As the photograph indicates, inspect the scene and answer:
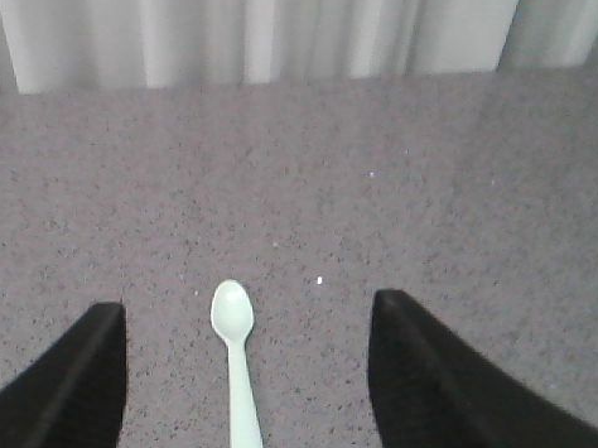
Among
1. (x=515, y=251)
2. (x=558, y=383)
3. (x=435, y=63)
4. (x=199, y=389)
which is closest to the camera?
(x=199, y=389)

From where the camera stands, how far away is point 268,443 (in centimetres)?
40.4

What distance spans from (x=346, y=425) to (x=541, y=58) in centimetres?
56.9

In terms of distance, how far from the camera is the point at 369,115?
0.68 metres

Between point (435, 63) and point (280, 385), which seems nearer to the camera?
point (280, 385)

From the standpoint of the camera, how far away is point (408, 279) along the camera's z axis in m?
0.51

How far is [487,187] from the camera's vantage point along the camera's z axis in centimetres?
60.3

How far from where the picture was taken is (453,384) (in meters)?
0.09

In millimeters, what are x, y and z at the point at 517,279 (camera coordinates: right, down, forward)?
(175, 44, 525)

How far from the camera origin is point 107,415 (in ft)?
0.34

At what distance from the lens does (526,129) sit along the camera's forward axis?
0.68m

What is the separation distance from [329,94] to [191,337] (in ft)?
1.16

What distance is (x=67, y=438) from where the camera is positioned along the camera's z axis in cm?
8.3

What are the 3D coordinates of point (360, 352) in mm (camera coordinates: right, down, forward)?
(43, 92, 460)

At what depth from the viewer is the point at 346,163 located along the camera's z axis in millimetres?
613

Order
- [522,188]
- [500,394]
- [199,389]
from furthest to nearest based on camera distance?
[522,188], [199,389], [500,394]

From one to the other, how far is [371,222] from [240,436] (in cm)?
22.9

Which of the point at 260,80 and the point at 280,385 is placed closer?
the point at 280,385

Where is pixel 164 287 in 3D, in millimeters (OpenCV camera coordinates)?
(-105, 50, 485)

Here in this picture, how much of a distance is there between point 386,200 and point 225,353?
21.9cm

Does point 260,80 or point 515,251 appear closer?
point 515,251

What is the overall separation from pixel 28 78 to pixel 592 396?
59.8 cm

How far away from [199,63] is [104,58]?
4.43 inches
